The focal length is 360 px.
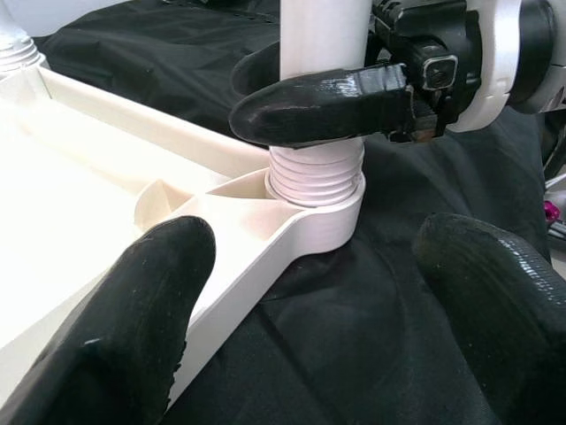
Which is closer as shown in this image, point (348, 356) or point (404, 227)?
point (348, 356)

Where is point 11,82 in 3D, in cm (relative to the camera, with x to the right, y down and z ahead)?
(-23.2, -10.8, 30.2)

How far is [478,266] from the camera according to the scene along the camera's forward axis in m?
0.073

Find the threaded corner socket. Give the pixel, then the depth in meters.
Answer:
(314, 181), 0.192 meters

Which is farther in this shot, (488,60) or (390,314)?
(390,314)

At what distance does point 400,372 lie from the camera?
0.583 ft

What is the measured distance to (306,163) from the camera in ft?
0.602

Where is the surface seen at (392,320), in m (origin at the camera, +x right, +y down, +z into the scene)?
(0.058, 0.060, 0.198)

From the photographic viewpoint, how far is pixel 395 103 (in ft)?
0.436

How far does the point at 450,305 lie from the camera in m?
0.084

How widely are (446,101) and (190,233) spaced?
0.371ft

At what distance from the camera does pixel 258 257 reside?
0.590ft

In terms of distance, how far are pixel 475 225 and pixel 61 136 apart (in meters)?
0.318

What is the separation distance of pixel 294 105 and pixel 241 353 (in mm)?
127

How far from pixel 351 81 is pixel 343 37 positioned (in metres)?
0.023

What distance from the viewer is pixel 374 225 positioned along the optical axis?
24.9cm

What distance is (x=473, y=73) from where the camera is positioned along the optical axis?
0.137 metres

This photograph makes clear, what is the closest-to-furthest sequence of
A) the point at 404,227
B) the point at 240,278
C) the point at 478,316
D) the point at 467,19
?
the point at 478,316 → the point at 467,19 → the point at 240,278 → the point at 404,227
